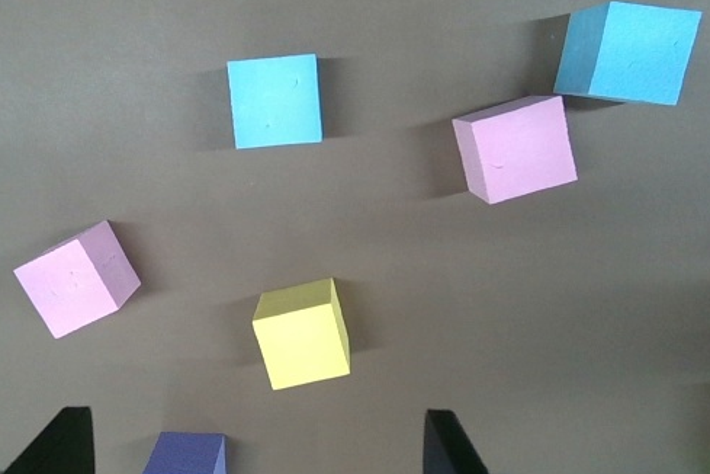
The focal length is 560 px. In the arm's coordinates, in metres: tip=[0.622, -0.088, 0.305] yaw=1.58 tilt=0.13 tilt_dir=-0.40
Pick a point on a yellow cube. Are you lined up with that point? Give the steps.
Yellow cube: at (299, 330)
Going straight down, the gripper lands at: (300, 227)
Gap right in the picture ≈ 0.001 m
Gap up in the picture ≈ -0.067 m
Picture right, in the arm's axes = (cos(yaw), sin(yaw)) = (cos(1.58), sin(1.58)) = (-0.009, 1.000)
Picture up, in the arm's axes = (-sin(yaw), cos(yaw)) = (-1.000, -0.009)
Move = gap right * picture right + gap up * picture up = 0.001 * (-0.009, 1.000) + (-0.067) * (-1.000, -0.009) = (0.067, 0.002) m
Target = tip + move = (0.622, -0.088) + (0.067, 0.002) = (0.689, -0.086) m
Distance to move = sqrt(0.067^2 + 0.002^2) = 0.067 m
Lined up (within 0.02 m)? 0.067 >= 0.02, so no
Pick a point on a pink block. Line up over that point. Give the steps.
Pink block: at (80, 281)
Going straight down, the gripper lands at: (300, 227)
Gap right in the picture ≈ -0.165 m
Gap up in the picture ≈ -0.028 m
Picture right, in the arm's axes = (cos(yaw), sin(yaw)) = (cos(1.58), sin(1.58)) = (-0.009, 1.000)
Picture up, in the arm's axes = (-sin(yaw), cos(yaw)) = (-1.000, -0.009)
Move = gap right * picture right + gap up * picture up = -0.165 * (-0.009, 1.000) + (-0.028) * (-1.000, -0.009) = (0.029, -0.165) m
Target = tip + move = (0.622, -0.088) + (0.029, -0.165) = (0.651, -0.253) m
Distance to move = sqrt(0.029^2 + (-0.165)^2) = 0.168 m
Already lined up (within 0.02 m)? 0.168 >= 0.02, so no
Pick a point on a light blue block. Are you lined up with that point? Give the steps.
Light blue block: at (626, 51)
Going straight down, the gripper lands at: (300, 227)
Gap right in the picture ≈ 0.219 m
Gap up in the picture ≈ 0.129 m
Picture right, in the arm's axes = (cos(yaw), sin(yaw)) = (cos(1.58), sin(1.58)) = (-0.009, 1.000)
Picture up, in the arm's axes = (-sin(yaw), cos(yaw)) = (-1.000, -0.009)
Move = gap right * picture right + gap up * picture up = 0.219 * (-0.009, 1.000) + 0.129 * (-1.000, -0.009) = (-0.131, 0.218) m
Target = tip + move = (0.622, -0.088) + (-0.131, 0.218) = (0.491, 0.130) m
Distance to move = sqrt((-0.131)^2 + 0.218^2) = 0.254 m
Lined up (within 0.02 m)? 0.254 >= 0.02, so no
